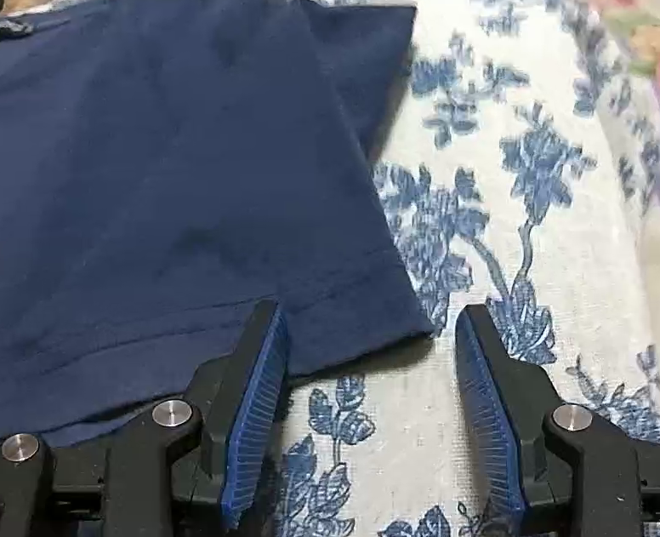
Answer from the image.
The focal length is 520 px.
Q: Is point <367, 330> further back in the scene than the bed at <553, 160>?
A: No
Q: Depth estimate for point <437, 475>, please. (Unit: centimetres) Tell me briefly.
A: Maybe 11 cm.
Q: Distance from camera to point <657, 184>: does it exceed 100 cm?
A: No
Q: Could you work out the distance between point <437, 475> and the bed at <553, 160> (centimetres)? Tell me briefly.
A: Roughly 10 cm.
